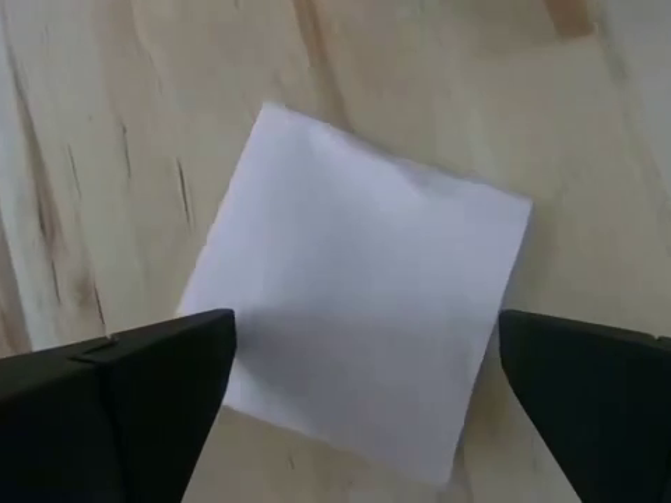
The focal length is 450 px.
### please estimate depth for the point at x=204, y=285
Around 12.0 centimetres

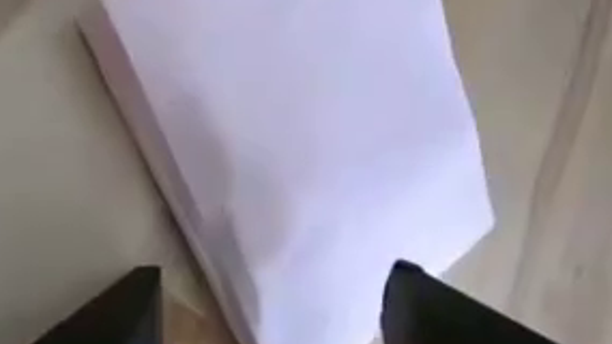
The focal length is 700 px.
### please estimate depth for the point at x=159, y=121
Around 11.2 centimetres

